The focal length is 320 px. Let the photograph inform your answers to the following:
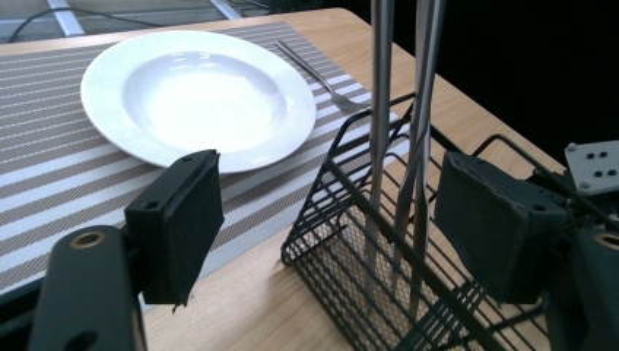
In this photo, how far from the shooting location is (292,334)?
0.22 metres

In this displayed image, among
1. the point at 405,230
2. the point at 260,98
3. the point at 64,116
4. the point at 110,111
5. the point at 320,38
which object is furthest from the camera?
the point at 320,38

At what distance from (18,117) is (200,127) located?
0.487 ft

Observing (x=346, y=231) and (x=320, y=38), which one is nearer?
(x=346, y=231)

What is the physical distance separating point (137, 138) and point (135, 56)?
11.4 centimetres

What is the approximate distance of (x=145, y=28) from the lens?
1469 mm

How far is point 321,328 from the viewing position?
0.22 meters

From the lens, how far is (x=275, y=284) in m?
0.23

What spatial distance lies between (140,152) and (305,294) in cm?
16.2

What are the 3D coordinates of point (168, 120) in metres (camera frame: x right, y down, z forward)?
(-0.132, -0.051, 0.299)

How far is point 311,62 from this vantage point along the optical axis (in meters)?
0.45

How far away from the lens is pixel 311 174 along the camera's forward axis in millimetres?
314

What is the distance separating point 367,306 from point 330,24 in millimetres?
484

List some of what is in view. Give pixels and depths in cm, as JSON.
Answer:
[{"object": "cutlery handles", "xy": [422, 119], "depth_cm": 16.8}]

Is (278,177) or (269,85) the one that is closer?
(278,177)

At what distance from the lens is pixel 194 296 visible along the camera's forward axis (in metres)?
0.21

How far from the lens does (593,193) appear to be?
0.22m

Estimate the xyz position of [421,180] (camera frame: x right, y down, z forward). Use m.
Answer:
(0.066, 0.003, 0.184)
